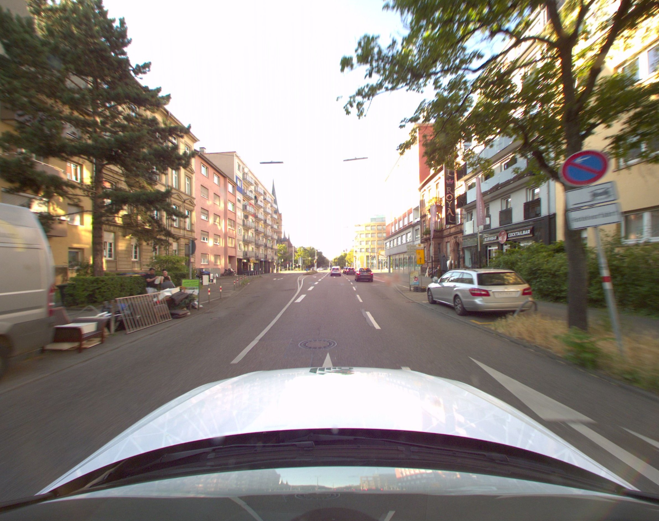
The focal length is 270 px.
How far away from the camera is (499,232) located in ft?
70.1

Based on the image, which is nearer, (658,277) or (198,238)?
(658,277)

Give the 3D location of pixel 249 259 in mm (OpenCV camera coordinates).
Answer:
(-15833, -172, 52839)

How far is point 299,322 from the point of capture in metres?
7.60

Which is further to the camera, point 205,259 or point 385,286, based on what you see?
point 205,259

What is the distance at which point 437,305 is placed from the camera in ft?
35.7

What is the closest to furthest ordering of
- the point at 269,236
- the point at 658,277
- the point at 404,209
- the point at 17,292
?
the point at 17,292 → the point at 658,277 → the point at 404,209 → the point at 269,236

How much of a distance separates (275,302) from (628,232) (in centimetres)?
1495

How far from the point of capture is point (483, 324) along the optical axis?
728 centimetres

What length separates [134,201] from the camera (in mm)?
11460

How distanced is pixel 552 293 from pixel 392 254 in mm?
47748

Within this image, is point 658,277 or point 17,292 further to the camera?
point 658,277

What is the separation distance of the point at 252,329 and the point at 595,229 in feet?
48.0

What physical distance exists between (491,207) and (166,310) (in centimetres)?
2424

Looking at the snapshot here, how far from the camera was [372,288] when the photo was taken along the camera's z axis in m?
19.0

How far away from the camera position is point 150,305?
26.3 feet

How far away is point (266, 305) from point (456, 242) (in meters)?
24.1

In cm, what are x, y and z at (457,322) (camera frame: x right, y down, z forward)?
(362, 174, 758)

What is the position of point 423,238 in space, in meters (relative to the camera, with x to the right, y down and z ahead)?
(12.14, -2.76, 34.84)

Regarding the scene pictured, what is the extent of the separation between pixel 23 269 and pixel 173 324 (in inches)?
175

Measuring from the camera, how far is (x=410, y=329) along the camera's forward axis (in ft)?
22.0

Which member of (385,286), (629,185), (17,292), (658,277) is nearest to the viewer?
(17,292)

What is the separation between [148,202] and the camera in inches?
478
